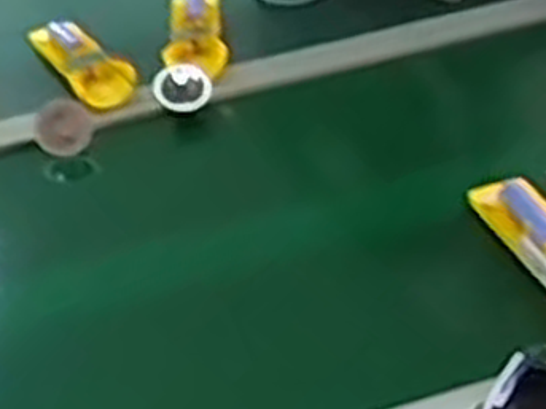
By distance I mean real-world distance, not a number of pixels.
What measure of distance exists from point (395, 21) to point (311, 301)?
0.926 feet

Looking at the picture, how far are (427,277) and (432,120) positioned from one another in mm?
172

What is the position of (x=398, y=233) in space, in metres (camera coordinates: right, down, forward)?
(0.110, 0.025, 1.055)

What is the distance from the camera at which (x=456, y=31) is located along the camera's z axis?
1.067m

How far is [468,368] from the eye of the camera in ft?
3.509

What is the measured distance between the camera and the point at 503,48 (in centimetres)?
107.4

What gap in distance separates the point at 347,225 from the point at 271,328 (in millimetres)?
116

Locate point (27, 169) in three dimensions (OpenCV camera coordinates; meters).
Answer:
(-0.196, -0.028, 0.962)

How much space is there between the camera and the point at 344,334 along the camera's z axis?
1.086 metres

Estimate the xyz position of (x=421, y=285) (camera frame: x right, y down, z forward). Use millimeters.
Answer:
(132, 72, 1073)

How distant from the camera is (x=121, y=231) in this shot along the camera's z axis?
1006mm

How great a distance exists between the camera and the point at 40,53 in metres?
1.078

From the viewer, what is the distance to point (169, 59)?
102.5 cm

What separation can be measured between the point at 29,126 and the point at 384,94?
355mm

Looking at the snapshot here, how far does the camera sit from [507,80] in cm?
110.4

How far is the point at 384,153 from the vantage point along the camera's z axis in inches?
47.27

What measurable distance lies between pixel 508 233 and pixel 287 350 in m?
0.338
